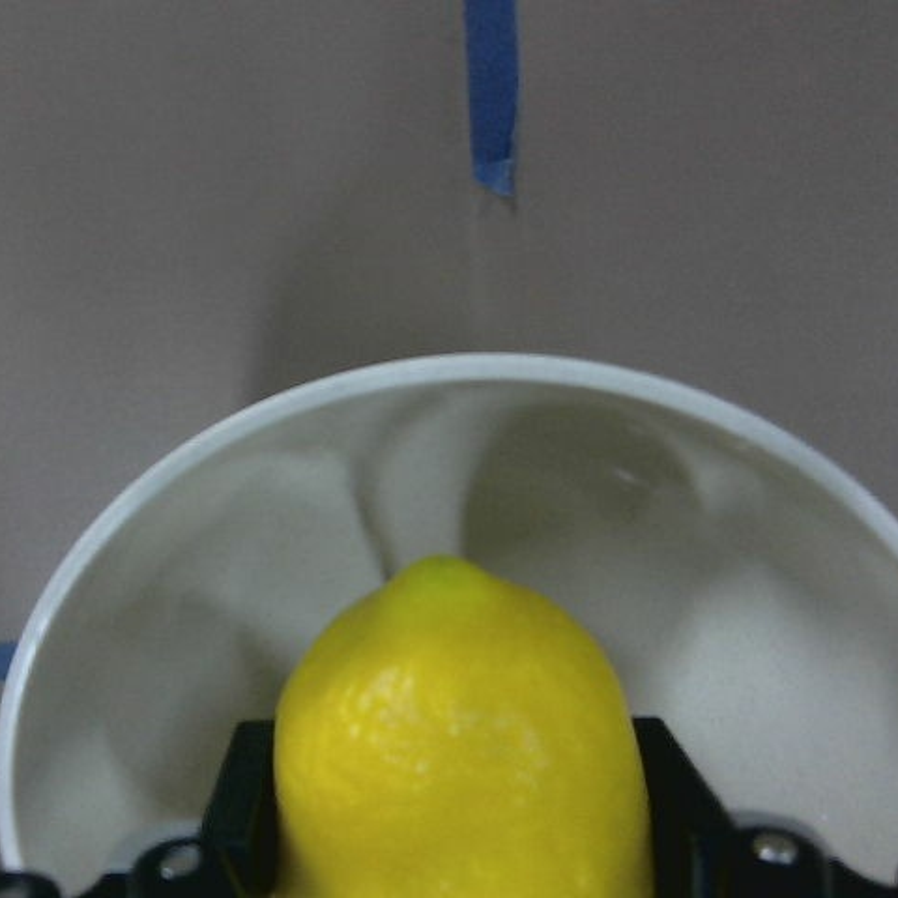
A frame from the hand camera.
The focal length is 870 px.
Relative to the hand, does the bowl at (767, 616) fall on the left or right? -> Right.
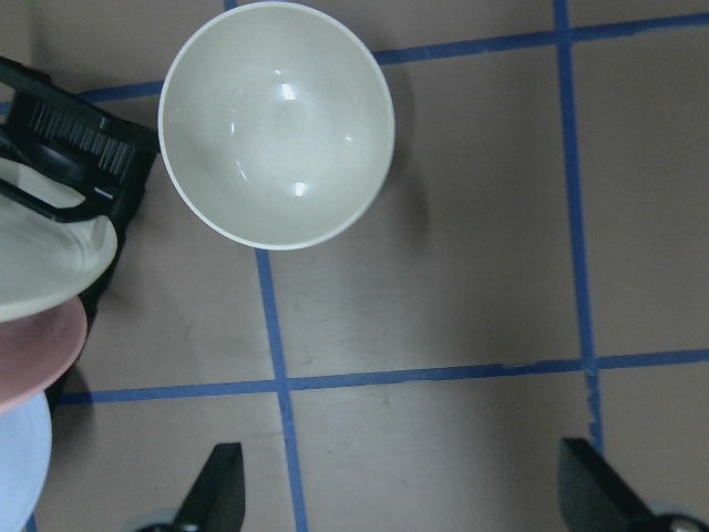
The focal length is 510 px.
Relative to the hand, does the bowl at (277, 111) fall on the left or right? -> Left.
